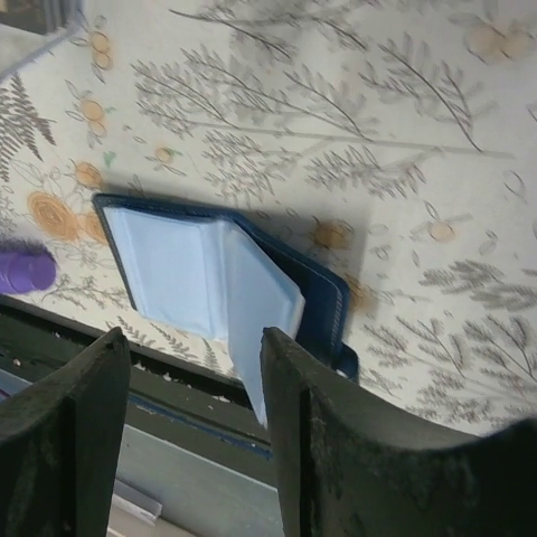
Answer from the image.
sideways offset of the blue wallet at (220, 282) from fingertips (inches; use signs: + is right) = 0.6
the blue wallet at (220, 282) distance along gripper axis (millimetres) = 90
